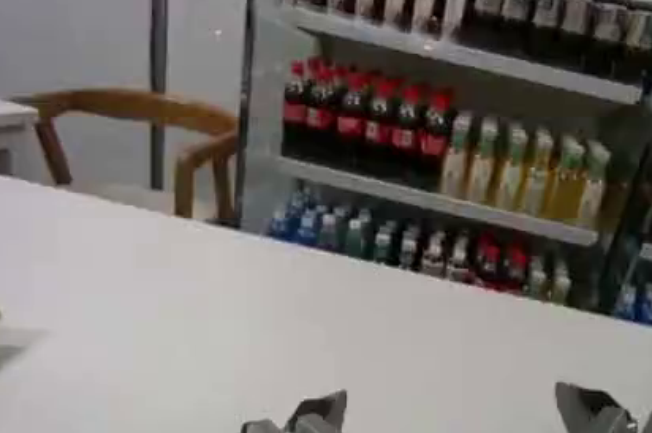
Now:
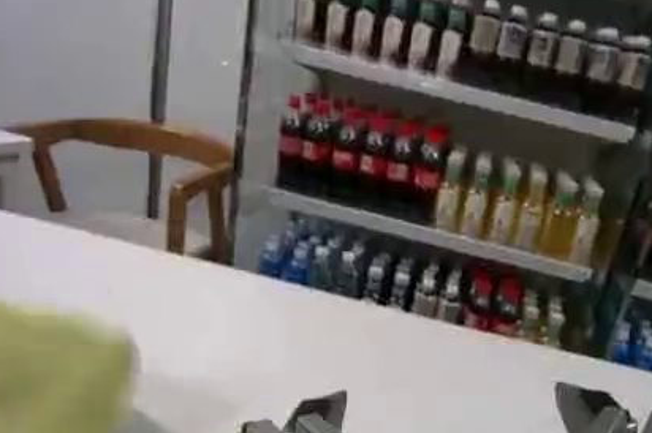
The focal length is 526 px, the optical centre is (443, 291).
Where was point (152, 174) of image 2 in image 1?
[155, 145]
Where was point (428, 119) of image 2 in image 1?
[432, 83]
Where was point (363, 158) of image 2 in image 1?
[368, 125]
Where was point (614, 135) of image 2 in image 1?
[621, 96]
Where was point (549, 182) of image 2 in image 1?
[555, 146]
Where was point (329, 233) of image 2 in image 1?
[336, 201]
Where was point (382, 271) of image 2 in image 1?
[388, 238]
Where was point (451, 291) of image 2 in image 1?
[458, 257]
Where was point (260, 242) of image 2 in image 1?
[267, 212]
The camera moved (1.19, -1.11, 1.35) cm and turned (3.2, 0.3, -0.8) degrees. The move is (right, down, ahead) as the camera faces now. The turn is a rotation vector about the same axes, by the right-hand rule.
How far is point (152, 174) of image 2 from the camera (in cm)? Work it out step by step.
In image 1: (155, 145)
Lens distortion: small
With the camera's turn undone = (155, 145) rotated by (-3.2, -0.3, 0.8) degrees = (157, 172)
Disparity in x = 157 - 152 = 5 px, too small to triangulate
Depth by eye: about 197.7 cm
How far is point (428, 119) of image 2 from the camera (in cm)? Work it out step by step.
In image 1: (432, 83)
Lens distortion: small
With the camera's turn undone = (432, 83) rotated by (-3.2, -0.3, 0.8) degrees = (432, 116)
Disparity in x = 432 - 428 = 4 px, too small to triangulate
Depth by eye: about 154.0 cm
